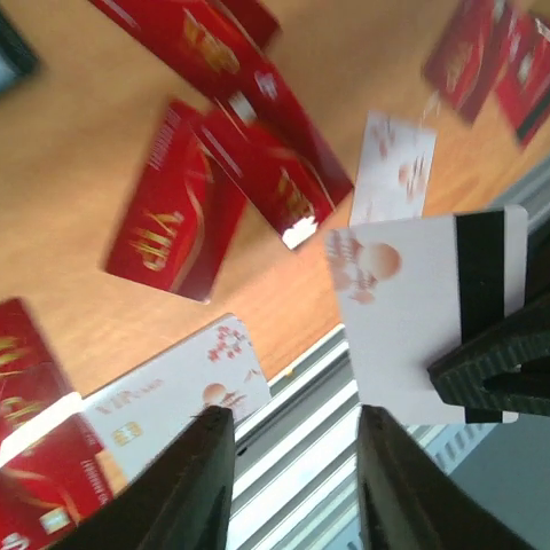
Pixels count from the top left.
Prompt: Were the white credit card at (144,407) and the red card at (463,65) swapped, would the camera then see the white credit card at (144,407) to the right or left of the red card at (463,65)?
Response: right

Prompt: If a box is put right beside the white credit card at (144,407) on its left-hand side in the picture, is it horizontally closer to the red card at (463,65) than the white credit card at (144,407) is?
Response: no

